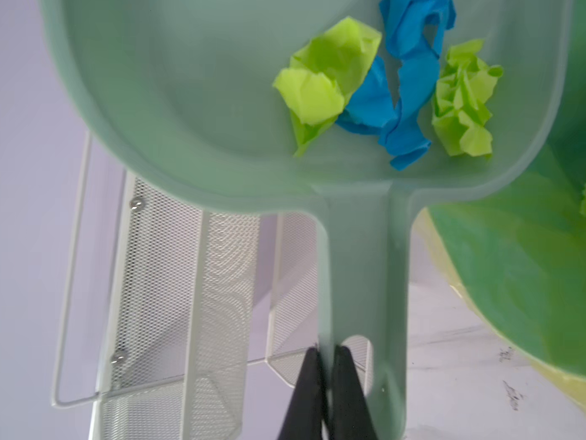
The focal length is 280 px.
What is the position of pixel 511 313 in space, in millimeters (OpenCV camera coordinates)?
(97, 39, 115)

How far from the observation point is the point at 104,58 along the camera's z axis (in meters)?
0.07

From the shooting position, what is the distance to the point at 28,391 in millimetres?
298

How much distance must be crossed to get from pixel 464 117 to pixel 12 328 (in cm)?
38.7

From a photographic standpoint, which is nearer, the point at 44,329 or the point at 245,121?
the point at 245,121

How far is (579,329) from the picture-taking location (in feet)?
0.32

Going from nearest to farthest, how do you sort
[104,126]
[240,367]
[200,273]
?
[104,126] < [200,273] < [240,367]

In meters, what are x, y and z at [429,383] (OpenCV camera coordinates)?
(0.209, 0.231, 0.418)

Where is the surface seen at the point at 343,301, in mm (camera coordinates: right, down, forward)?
(16, 23, 85)

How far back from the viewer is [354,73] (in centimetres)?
9.4

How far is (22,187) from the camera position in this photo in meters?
0.29

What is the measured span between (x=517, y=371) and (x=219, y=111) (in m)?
0.42

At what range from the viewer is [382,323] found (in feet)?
0.29

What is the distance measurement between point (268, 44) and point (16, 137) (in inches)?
12.31

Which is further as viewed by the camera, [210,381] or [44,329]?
[44,329]

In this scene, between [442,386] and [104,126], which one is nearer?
[104,126]

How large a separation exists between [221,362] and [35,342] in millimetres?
191

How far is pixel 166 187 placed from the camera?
2.84 inches

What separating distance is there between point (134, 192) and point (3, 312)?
0.14m

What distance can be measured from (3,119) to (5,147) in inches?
0.94

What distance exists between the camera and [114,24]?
72 mm

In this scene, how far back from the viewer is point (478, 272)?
0.13 metres

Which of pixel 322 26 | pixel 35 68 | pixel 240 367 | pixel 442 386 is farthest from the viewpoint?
pixel 442 386
